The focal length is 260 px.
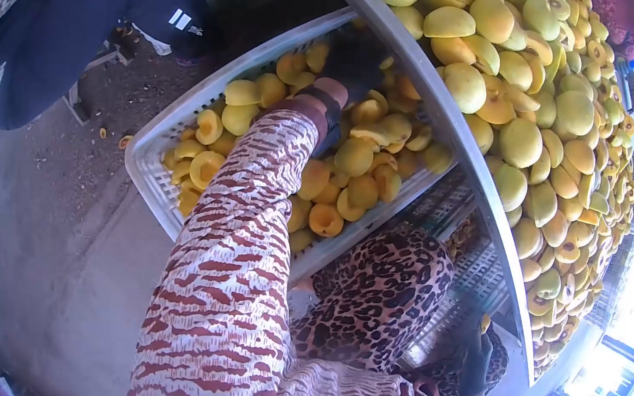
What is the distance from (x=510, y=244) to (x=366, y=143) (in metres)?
0.28

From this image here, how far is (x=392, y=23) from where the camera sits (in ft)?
0.71

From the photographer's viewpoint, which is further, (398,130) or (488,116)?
(398,130)

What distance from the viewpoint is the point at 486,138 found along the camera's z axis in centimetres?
27.8

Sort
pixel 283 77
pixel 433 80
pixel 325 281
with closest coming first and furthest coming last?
1. pixel 433 80
2. pixel 283 77
3. pixel 325 281

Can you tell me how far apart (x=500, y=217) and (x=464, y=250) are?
2.086 feet

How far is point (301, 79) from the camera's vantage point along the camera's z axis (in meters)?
0.44

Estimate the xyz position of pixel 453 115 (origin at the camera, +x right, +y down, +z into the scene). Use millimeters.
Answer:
(149, -91, 246)

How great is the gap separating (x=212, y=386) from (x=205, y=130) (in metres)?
0.42

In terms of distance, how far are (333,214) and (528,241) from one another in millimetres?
344

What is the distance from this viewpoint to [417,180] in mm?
459

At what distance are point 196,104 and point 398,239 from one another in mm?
391

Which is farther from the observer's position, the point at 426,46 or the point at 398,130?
the point at 398,130

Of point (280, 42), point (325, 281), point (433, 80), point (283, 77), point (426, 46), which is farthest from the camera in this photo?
point (325, 281)

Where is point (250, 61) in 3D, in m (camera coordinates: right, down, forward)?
(-0.105, -0.214, 0.357)

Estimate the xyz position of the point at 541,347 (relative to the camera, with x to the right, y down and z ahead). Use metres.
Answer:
(0.578, 0.383, 0.389)

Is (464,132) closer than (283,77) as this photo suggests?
Yes

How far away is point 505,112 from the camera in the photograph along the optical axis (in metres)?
0.26

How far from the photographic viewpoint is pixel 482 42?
0.22 meters

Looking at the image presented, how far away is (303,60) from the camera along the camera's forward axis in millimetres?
436

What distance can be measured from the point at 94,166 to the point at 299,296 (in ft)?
2.35

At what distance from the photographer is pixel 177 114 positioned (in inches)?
14.09

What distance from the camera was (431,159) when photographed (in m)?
0.45
